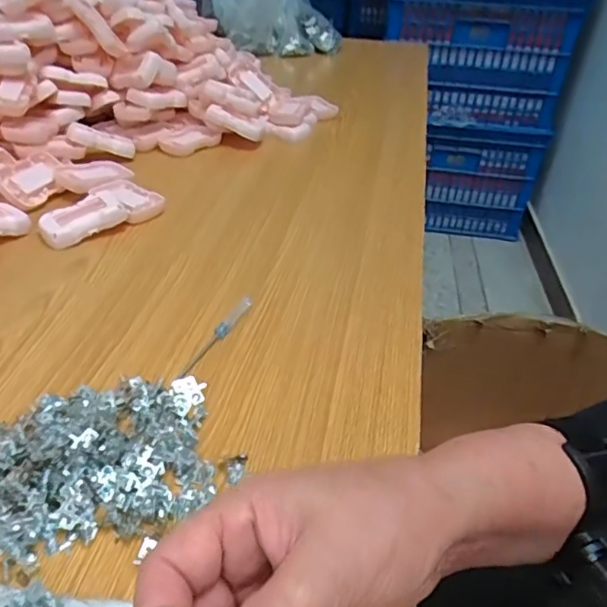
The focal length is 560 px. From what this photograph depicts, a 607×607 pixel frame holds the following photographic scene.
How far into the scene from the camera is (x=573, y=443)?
10.78 inches

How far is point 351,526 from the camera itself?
0.206 m

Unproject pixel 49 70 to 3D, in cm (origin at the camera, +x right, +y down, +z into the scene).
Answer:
(-34.8, -31.9, 77.6)

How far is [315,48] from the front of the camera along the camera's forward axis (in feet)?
4.291

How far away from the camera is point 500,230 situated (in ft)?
6.838

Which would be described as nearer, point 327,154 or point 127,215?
point 127,215

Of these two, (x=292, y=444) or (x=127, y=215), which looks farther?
(x=127, y=215)

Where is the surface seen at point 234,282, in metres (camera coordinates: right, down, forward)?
(-0.067, -0.020, 0.547)

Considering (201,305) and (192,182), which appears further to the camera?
(192,182)

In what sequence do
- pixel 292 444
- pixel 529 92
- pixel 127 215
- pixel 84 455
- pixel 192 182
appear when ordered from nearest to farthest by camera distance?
pixel 84 455, pixel 292 444, pixel 127 215, pixel 192 182, pixel 529 92

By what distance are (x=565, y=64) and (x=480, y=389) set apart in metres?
1.048

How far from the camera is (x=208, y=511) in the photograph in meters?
0.212

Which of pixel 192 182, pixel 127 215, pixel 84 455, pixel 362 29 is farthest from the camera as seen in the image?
pixel 362 29

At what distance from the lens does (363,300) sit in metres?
0.544

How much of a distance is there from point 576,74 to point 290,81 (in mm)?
848

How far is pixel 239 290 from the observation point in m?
0.533

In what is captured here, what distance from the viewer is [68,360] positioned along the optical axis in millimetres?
446

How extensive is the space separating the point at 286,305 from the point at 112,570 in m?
0.277

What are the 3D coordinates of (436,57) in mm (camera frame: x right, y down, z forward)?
(368, -679, 1566)

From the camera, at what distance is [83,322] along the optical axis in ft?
1.595

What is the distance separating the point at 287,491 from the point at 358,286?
364mm

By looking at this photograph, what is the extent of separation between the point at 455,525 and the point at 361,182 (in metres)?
0.735

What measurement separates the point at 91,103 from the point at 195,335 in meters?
0.531
